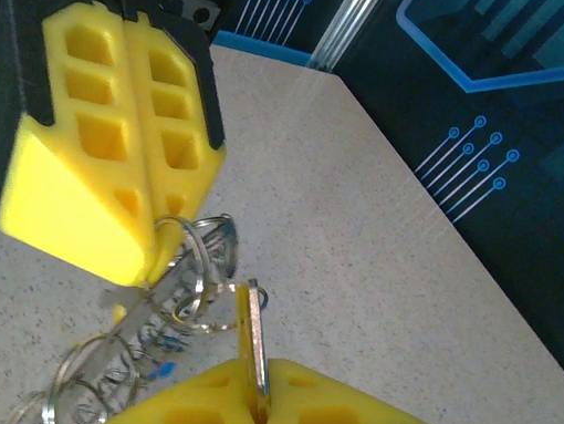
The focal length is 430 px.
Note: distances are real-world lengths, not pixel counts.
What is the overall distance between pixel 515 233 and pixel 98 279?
22.43 inches

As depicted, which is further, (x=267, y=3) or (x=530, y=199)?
(x=267, y=3)

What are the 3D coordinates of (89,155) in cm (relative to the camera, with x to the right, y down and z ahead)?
(-4.3, -1.3, 9.5)

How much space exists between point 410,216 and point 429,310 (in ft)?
0.549

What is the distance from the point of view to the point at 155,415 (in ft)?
0.216

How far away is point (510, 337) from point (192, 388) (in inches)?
23.03

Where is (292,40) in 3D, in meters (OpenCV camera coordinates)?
(0.020, -0.339, 0.865)

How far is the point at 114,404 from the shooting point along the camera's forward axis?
267mm

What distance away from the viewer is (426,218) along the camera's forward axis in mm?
661

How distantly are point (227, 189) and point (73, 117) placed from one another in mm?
388

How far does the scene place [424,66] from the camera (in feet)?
2.489

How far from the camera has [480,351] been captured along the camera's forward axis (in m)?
0.508

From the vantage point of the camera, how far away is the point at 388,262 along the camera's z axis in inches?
21.03

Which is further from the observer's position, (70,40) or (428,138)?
(428,138)

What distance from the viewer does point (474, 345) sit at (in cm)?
51.0

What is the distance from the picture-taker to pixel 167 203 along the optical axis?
0.324 ft

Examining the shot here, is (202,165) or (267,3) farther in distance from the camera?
(267,3)

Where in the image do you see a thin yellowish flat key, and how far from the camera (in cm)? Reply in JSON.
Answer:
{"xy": [253, 340], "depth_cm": 7.6}
